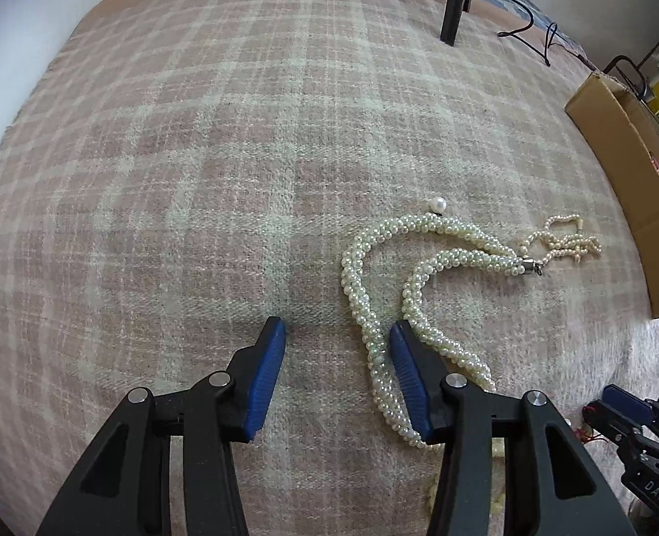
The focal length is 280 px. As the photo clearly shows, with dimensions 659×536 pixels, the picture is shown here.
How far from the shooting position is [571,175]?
0.157 metres

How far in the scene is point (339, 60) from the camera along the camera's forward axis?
0.517 ft

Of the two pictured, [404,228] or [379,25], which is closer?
[404,228]

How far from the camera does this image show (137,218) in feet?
0.387

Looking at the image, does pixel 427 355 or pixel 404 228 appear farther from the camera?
pixel 404 228

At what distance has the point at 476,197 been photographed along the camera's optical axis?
0.457ft

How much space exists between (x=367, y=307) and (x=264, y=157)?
0.088 metres

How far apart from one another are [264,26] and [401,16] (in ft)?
0.448

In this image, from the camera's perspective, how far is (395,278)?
0.124m

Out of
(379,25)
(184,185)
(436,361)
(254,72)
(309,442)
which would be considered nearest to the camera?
(436,361)

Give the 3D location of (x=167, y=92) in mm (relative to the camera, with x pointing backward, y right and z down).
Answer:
(-139, -109, -115)

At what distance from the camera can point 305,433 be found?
0.345ft

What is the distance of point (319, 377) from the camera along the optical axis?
11.2 cm

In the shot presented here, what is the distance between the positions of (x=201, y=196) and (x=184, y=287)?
0.044 meters

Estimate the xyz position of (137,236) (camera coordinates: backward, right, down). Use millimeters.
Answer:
(-116, -94, -14)

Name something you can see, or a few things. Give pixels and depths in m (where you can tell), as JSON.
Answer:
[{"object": "twisted pearl necklace", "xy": [354, 273]}, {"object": "blanket", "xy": [197, 147], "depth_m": 0.130}]

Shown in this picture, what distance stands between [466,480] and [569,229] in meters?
0.185

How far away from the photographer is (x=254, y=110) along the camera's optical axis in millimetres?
140
